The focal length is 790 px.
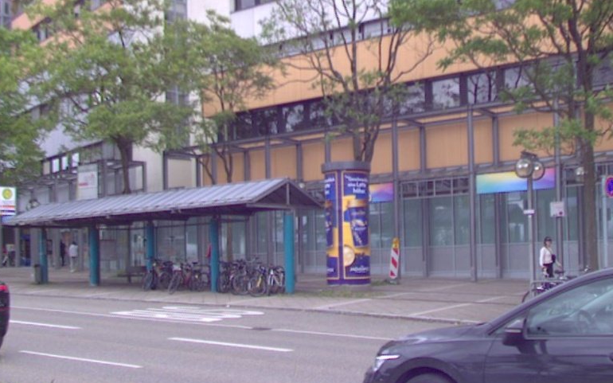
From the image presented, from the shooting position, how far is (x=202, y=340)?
50.7ft

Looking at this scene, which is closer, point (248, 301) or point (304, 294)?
point (248, 301)

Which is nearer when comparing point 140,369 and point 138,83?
point 140,369

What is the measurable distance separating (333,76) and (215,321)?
42.0 ft

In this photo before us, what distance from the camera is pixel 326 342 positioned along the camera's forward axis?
48.6 feet

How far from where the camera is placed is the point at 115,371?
35.0 ft

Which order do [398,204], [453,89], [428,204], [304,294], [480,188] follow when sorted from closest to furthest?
[304,294]
[480,188]
[398,204]
[428,204]
[453,89]

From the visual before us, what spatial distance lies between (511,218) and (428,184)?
4046mm

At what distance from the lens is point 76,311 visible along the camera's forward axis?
23.2 meters

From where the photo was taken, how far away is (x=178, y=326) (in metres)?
18.7

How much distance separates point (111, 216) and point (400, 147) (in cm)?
1269

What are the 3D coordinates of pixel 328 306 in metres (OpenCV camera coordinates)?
(0.64, 3.16, 22.16)

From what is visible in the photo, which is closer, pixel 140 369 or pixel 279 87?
pixel 140 369

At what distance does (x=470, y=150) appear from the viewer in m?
29.5

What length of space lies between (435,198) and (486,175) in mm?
2260

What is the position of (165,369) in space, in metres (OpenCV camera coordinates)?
(-1.90, 2.35, 10.79)

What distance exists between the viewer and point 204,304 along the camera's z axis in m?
24.3

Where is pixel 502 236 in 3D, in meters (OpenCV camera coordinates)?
(7.84, 1.73, 31.22)

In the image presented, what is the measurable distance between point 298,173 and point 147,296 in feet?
39.5

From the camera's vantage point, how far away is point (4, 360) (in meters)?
11.7

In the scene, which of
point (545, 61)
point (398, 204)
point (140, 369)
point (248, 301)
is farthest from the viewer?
point (398, 204)

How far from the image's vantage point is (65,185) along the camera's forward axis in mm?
51463

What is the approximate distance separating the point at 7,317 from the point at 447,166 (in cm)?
2410
